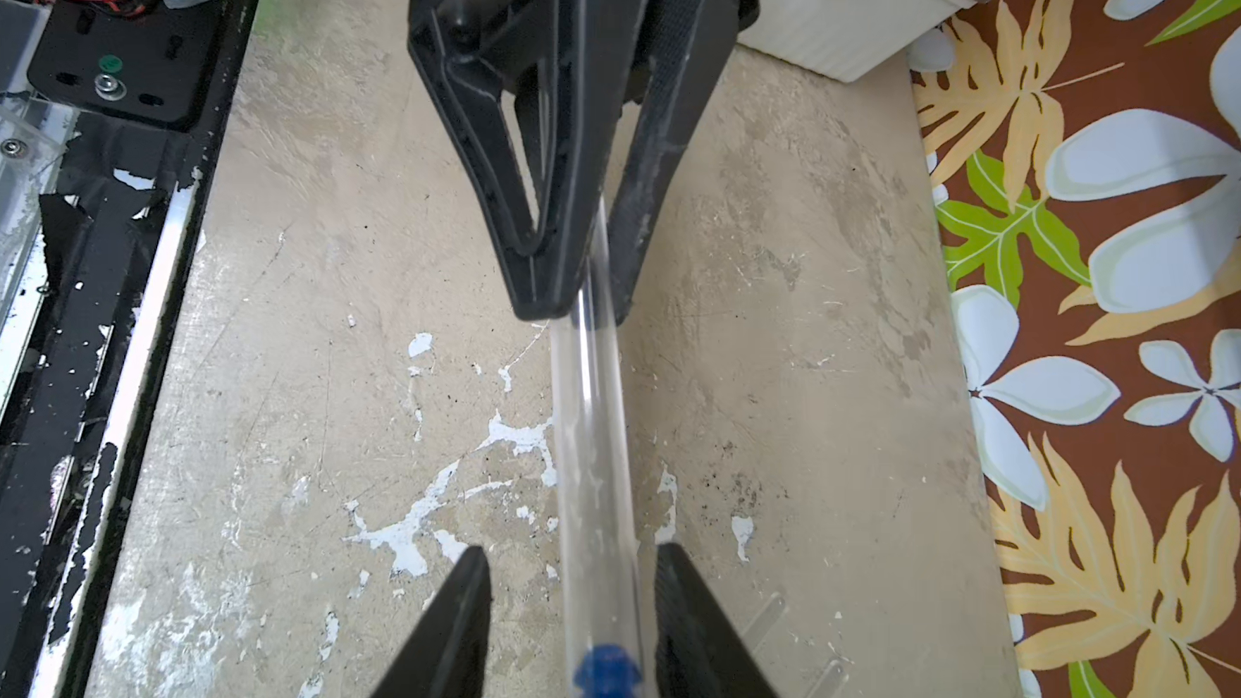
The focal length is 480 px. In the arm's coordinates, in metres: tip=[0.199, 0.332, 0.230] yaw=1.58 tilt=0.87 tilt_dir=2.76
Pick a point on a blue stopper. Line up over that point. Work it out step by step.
Blue stopper: at (603, 681)
Spot straight below the gripper: (574, 572)
Error right in the image ≈ 0.000 m
Error up in the image ≈ -0.014 m
Image right, in the arm's axes = (cos(yaw), sin(yaw)) = (cos(1.58), sin(1.58)) = (-0.009, 1.000)
Image up, in the arm's axes = (-sin(yaw), cos(yaw)) = (-1.000, -0.009)
Move = error right × image right + error up × image up = 0.000 × (-0.009, 1.000) + (-0.014) × (-1.000, -0.009) = (0.014, 0.000) m
Target = tip + move = (0.199, 0.332) + (0.014, 0.000) = (0.213, 0.332) m
Length of the move = √(0.014² + 0.000²) = 0.014 m
Already lined up (within 0.02 m)? 0.014 < 0.02, so yes
